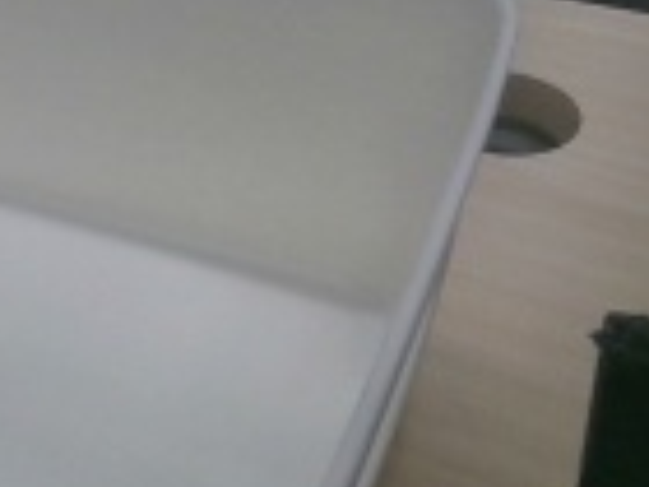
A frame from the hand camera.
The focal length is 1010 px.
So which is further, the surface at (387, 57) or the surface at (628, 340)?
The surface at (387, 57).
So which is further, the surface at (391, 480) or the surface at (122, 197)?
The surface at (122, 197).
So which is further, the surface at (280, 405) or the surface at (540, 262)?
The surface at (540, 262).
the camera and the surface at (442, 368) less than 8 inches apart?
No.
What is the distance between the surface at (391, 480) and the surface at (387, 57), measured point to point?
3.8 inches.
